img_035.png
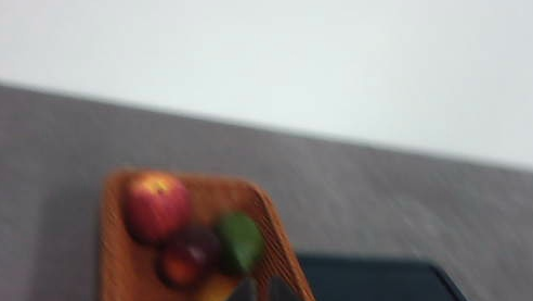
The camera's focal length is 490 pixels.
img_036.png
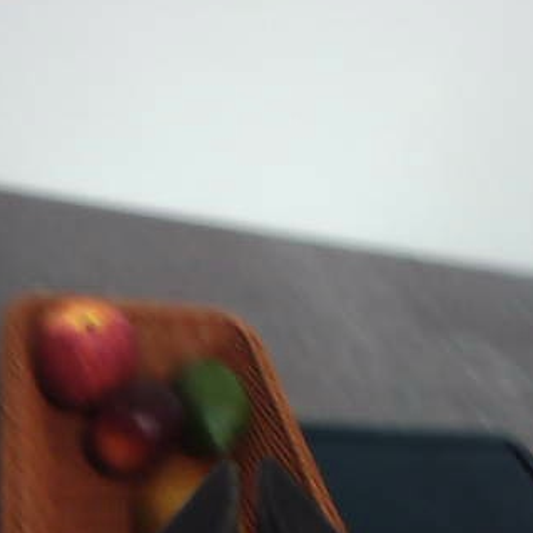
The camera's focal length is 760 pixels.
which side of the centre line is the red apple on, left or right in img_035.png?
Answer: left
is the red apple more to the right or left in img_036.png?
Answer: left
